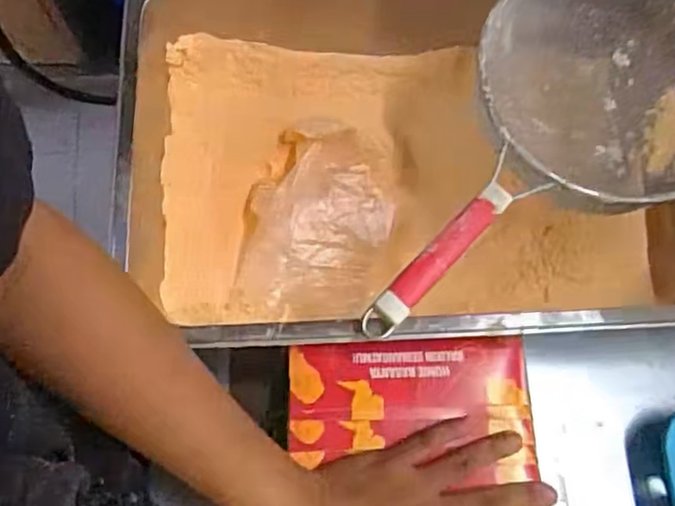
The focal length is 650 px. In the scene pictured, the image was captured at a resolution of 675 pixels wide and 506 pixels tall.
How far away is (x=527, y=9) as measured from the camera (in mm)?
583

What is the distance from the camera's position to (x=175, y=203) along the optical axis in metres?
0.582

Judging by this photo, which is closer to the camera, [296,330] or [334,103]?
[296,330]

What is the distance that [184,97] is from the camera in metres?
0.603

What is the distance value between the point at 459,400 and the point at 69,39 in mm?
1223

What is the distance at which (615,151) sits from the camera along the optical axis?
58.4cm

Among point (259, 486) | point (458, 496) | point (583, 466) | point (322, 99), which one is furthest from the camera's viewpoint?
point (322, 99)

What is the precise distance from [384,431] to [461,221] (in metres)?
0.159

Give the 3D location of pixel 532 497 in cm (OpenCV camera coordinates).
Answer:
(13.2, 16.4, 45.6)

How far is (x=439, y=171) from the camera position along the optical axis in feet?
2.136

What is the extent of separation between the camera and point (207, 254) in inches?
22.70

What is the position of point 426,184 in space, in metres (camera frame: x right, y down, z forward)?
(0.090, -0.070, 0.651)

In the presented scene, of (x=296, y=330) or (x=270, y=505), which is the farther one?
(x=296, y=330)

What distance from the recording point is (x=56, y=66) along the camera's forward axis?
1.400m

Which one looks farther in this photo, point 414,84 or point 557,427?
point 414,84

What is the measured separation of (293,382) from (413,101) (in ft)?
1.059

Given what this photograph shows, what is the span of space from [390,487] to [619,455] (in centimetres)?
26.2

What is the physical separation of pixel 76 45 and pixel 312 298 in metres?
1.064

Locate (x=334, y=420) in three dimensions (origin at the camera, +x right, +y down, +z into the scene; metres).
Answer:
(-0.003, 0.117, 0.469)

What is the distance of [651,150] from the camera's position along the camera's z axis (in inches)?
22.74

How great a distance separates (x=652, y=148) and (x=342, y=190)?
27.9cm

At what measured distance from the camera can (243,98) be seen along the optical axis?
2.044 ft

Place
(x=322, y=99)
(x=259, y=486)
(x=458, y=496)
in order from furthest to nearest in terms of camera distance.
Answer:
(x=322, y=99) → (x=458, y=496) → (x=259, y=486)
